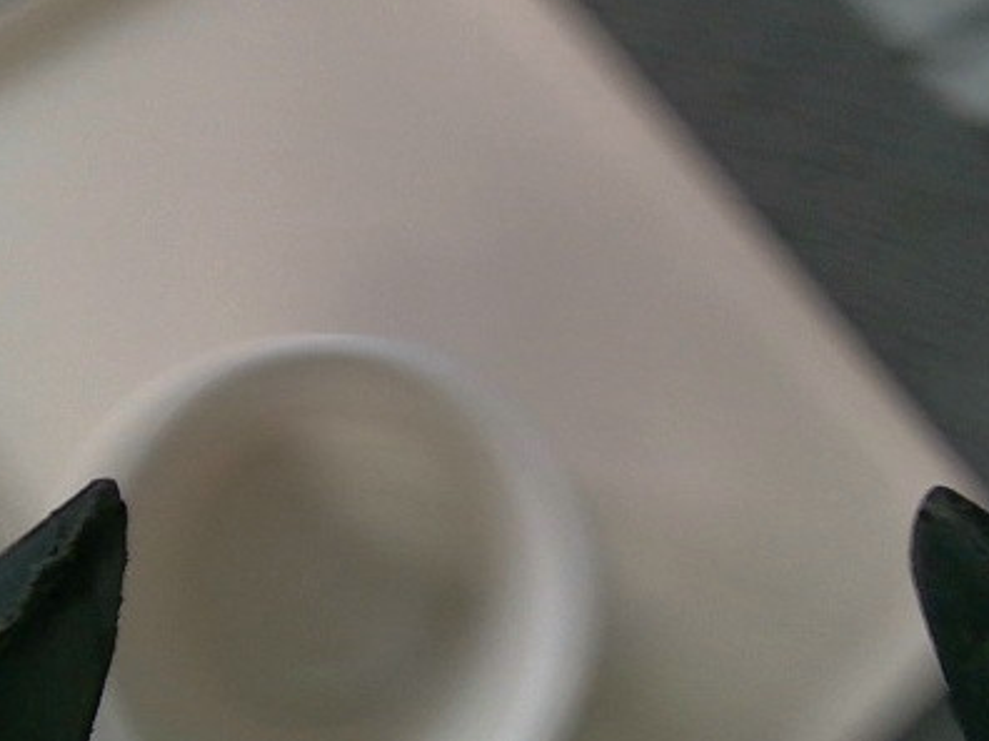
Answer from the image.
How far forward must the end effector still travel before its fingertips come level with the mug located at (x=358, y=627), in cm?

Approximately 10.6 cm.

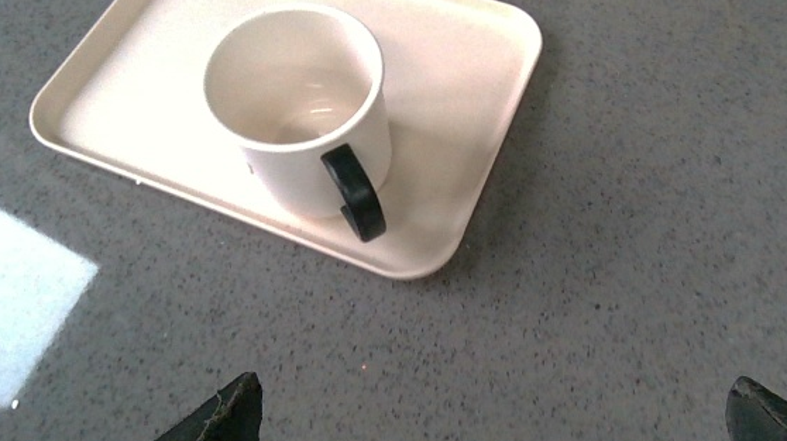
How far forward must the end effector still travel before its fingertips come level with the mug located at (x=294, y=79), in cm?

Approximately 27.6 cm.

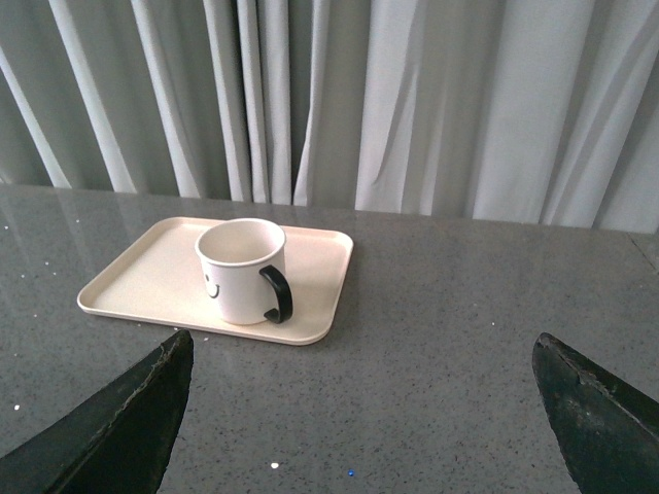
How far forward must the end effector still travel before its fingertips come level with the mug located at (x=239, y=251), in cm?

Approximately 33.9 cm.

